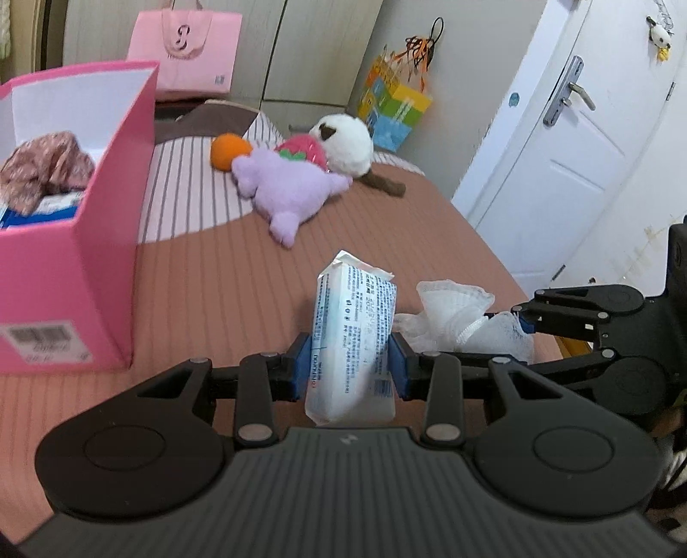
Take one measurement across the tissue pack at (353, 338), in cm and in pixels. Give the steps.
Actual size ~ 3.8 cm
Opposite edges: (310, 338), (389, 339)
Size in pixels = sqrt((389 - 310)**2 + (339 - 338)**2) = 79 px
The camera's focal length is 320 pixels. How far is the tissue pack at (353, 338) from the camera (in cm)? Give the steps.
Distance from the camera = focal length * actual size / size in pixels = 320 * 3.8 / 79 = 15.4 cm
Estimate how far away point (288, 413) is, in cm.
16.5
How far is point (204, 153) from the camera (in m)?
0.333
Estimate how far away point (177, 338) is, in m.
0.175
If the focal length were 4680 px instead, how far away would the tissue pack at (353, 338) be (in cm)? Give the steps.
Distance from the camera = focal length * actual size / size in pixels = 4680 * 3.8 / 79 = 225.1 cm
